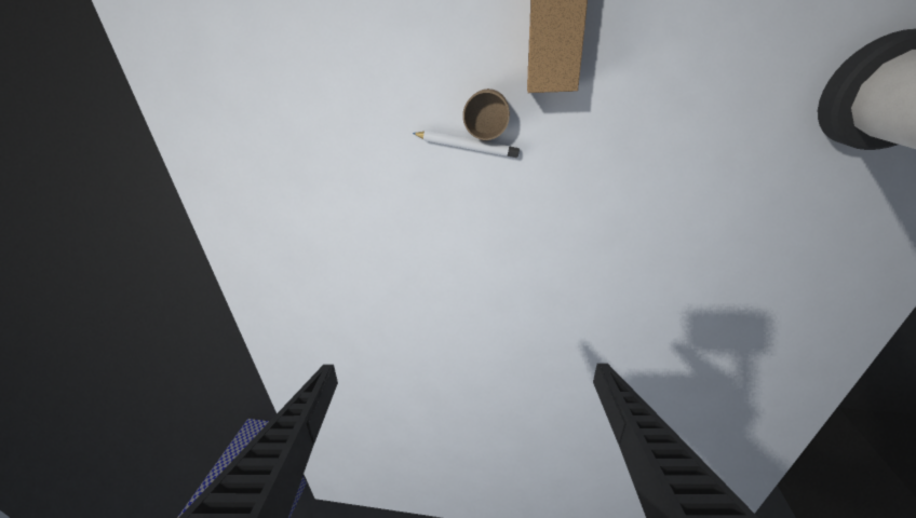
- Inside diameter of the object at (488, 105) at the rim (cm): 4 centimetres
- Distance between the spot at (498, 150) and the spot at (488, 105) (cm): 4 centimetres
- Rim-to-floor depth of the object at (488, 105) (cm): 2 centimetres
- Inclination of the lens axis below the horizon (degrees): 58°
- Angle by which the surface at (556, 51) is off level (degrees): 0°
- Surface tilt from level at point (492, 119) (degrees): 0°
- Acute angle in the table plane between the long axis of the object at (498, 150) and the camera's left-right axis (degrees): 8°
